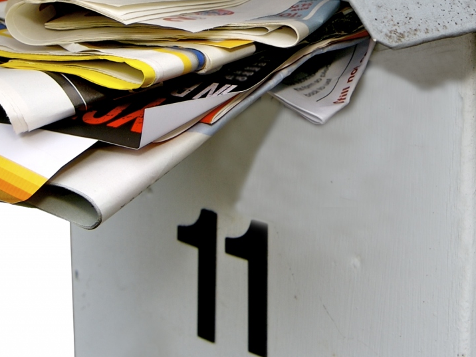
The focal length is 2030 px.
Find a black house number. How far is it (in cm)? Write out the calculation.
Location: (209, 276)
Endpoints: (211, 211), (250, 352)
Span in pixels = √((250 − 211)² + (352 − 211)²) = 146 px
True span ≈ 7.1 cm
Depth = focal length × true span / span in pixels = 2030 × 7.1 / 146 = 98.7 cm
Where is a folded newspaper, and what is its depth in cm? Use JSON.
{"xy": [78, 143], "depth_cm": 85.3}
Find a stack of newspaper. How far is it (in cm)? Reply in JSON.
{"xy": [94, 78], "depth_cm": 86.2}
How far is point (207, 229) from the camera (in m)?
0.988
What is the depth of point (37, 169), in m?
0.842
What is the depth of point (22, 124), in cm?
84.2
